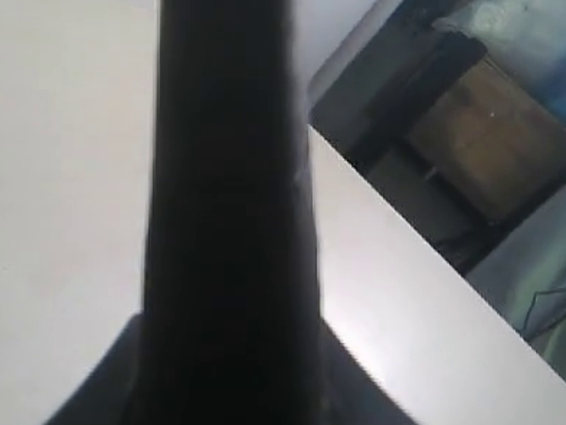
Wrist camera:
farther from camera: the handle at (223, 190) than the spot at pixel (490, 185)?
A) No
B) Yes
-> A) No
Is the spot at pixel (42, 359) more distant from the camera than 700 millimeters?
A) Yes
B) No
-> B) No
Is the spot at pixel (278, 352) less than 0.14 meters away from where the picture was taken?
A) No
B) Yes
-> B) Yes
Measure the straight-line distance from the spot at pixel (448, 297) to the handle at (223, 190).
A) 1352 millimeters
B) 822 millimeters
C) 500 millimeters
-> B) 822 millimeters
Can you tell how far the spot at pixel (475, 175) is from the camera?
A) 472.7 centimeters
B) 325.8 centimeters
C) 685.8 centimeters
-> B) 325.8 centimeters
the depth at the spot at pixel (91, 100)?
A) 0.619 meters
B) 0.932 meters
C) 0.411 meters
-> A) 0.619 meters
